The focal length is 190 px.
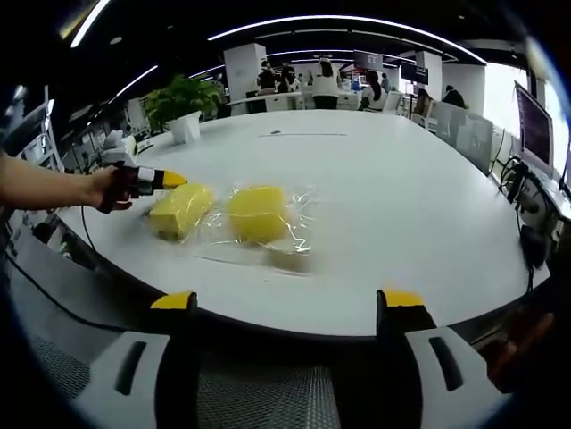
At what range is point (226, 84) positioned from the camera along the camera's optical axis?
4604 millimetres

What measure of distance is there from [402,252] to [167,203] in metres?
0.336

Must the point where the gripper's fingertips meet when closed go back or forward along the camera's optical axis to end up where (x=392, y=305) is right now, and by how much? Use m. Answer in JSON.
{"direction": "back", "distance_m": 0.048}

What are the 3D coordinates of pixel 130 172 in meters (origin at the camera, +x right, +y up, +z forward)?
(-0.267, 0.066, 0.234)

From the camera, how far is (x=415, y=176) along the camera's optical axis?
0.322m

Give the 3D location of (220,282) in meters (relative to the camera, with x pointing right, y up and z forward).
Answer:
(-0.072, -0.078, 0.185)

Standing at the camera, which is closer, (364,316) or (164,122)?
(364,316)

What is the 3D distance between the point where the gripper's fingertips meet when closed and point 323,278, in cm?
6.1

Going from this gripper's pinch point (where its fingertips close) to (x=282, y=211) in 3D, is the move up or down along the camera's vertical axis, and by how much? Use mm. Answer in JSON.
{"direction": "up", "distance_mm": 55}

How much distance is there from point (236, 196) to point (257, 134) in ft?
1.560

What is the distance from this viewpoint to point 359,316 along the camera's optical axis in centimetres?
14.2

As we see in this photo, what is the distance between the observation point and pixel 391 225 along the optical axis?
226 millimetres

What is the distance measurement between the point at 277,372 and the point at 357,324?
0.081 metres

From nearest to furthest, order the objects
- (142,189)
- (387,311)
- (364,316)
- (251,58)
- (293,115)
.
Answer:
(387,311), (364,316), (142,189), (293,115), (251,58)

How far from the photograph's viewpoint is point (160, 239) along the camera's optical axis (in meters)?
0.248

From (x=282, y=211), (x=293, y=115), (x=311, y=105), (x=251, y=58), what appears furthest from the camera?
(x=251, y=58)

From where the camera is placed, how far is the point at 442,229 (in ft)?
0.670

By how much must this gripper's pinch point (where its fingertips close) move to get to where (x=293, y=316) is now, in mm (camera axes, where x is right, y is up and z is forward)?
(-5, -40, 23)

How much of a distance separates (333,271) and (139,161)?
973 millimetres

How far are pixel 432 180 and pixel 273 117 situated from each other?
81.4cm

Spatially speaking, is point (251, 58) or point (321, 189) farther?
point (251, 58)

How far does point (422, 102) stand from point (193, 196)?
10.921ft

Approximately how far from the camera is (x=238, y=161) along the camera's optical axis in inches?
17.56

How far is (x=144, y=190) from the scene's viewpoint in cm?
26.4

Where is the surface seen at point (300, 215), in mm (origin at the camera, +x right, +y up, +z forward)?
(18, -7, 261)

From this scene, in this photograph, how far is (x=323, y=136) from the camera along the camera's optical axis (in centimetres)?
54.6

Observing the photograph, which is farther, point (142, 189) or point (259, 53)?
point (259, 53)
